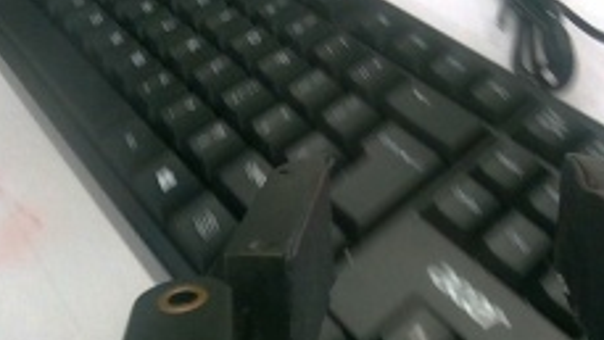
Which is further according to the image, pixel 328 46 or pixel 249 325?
pixel 328 46

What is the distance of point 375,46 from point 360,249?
0.288ft

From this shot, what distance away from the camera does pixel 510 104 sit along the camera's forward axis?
177mm

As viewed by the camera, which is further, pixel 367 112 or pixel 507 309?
pixel 367 112

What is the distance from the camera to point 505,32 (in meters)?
0.23

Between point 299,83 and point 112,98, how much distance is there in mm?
68

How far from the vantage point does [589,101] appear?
0.20 metres

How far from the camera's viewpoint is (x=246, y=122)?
0.20 m

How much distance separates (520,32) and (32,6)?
20.9 centimetres

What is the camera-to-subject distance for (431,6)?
10.05 inches

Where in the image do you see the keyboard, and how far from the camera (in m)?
(233, 101), 0.201 m

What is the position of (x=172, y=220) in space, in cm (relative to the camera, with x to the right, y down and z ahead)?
(-3.7, 1.5, 17.6)

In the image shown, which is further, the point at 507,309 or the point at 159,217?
the point at 159,217

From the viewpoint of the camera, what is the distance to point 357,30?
219 millimetres

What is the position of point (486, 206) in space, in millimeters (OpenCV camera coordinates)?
(51, 10, 154)

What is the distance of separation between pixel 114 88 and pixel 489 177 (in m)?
0.14

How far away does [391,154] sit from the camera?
0.17 m

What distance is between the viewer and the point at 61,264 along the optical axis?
195mm
